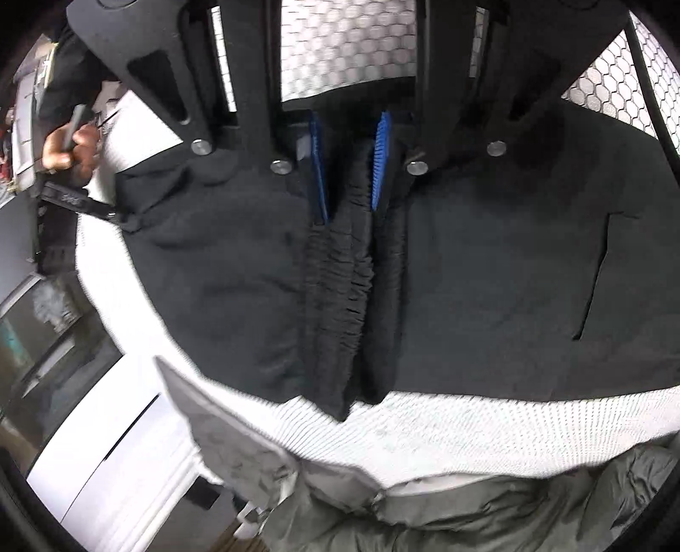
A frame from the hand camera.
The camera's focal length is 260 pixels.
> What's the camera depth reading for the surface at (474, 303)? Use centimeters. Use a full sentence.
The depth of the surface at (474, 303) is 17.1 centimetres.
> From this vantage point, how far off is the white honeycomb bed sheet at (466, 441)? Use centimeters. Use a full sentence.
The camera is separated from the white honeycomb bed sheet at (466, 441) by 28.0 centimetres.
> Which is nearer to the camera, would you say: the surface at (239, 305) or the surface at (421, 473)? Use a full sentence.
Of the surface at (239, 305) and the surface at (421, 473), the one in front from the camera's view is the surface at (239, 305).
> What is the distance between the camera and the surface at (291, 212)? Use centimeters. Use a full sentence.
The camera is separated from the surface at (291, 212) by 16.7 centimetres.
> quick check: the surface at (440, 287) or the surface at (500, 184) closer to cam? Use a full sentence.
Checking the surface at (440, 287) against the surface at (500, 184), the one with less depth is the surface at (500, 184).
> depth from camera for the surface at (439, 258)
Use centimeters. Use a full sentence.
Looking through the camera, the surface at (439, 258) is about 16.2 centimetres away.
